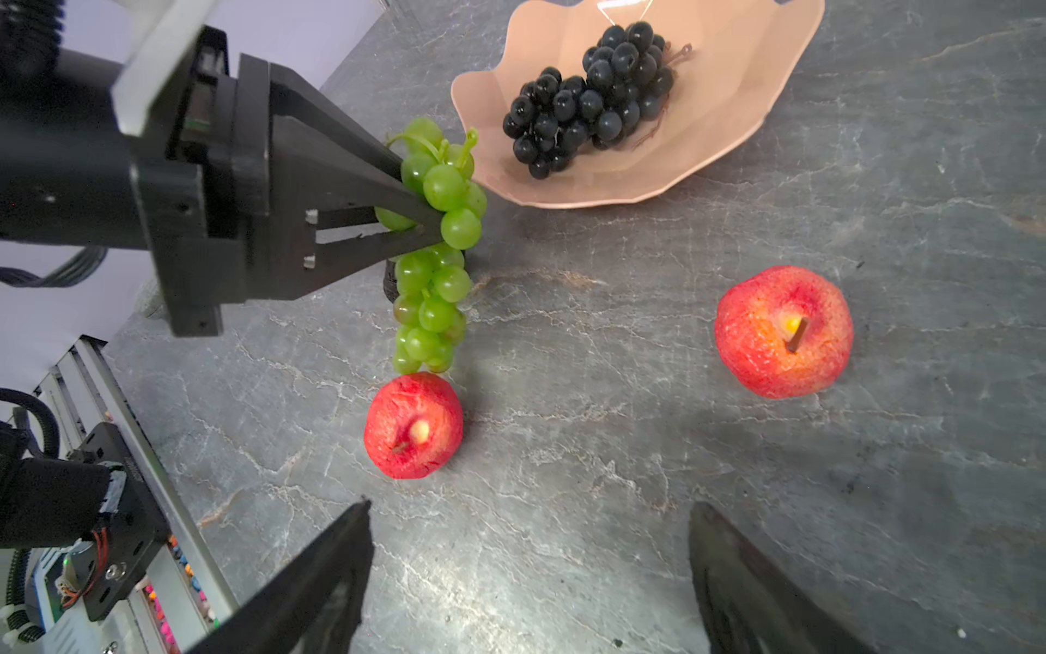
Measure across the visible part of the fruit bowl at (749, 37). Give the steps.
Physical size ≈ 23.1 cm
Edges: (454, 104), (772, 104)
Size in the image = 772 − 454 = 318 px
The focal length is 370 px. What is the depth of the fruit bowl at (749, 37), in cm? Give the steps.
Depth = focal length × physical size ÷ size in the image = 370 × 23.1 ÷ 318 = 26.9 cm
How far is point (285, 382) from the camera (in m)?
0.333
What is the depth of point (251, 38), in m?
0.566
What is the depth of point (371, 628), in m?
0.216
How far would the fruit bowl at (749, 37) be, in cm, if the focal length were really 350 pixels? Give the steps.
Depth = focal length × physical size ÷ size in the image = 350 × 23.1 ÷ 318 = 25.4 cm
